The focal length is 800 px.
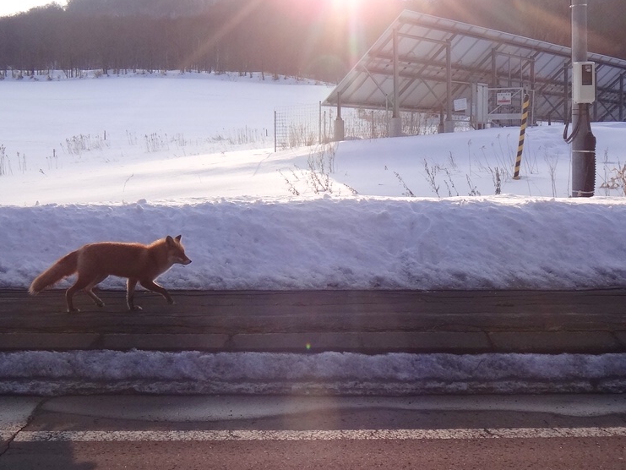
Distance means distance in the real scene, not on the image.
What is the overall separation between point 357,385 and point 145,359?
1.59 meters

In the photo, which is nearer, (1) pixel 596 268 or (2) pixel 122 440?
(2) pixel 122 440

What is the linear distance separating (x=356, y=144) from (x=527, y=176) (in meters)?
10.2

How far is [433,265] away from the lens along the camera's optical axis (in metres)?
8.37

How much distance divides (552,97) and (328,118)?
49.6 feet

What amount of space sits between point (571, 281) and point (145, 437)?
4982 millimetres

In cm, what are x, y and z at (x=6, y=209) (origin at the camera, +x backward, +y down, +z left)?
(-955, -31, 365)

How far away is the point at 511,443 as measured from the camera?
4.53m

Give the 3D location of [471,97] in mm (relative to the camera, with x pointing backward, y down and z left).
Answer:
(-39399, -6763, -7830)

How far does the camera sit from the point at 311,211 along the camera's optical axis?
929 centimetres

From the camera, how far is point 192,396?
543 cm

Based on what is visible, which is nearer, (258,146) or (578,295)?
(578,295)

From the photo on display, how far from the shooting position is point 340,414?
506cm

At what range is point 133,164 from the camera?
92.1 ft

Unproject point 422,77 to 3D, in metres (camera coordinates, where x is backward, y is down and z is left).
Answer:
(-40.94, -8.06, -5.63)

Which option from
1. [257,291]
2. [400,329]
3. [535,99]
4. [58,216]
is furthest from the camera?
[535,99]

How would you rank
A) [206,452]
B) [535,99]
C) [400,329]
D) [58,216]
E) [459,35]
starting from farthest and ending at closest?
1. [535,99]
2. [459,35]
3. [58,216]
4. [400,329]
5. [206,452]

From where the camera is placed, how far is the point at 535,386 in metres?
5.54

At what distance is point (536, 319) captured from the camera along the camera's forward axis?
6791mm

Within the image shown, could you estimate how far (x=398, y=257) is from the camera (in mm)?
8512

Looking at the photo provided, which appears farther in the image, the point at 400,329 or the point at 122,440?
the point at 400,329

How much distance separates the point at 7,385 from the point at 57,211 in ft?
14.0

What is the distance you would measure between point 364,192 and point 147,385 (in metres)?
10.7
